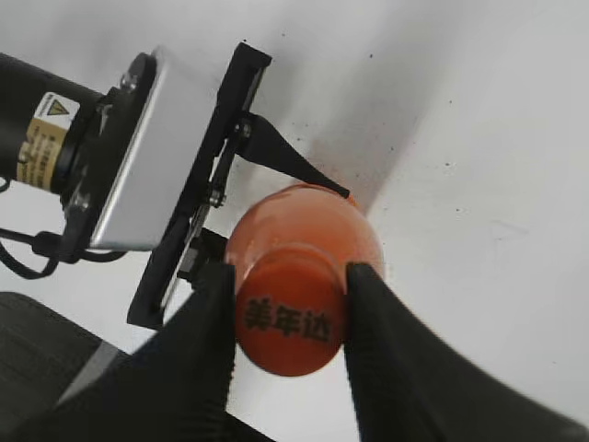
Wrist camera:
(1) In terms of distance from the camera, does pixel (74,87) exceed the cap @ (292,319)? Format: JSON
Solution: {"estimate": true}
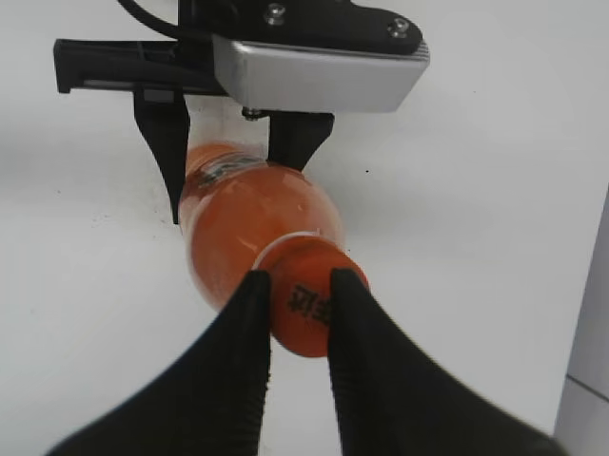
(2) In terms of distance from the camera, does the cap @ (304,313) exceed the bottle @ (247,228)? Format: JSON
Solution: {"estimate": false}
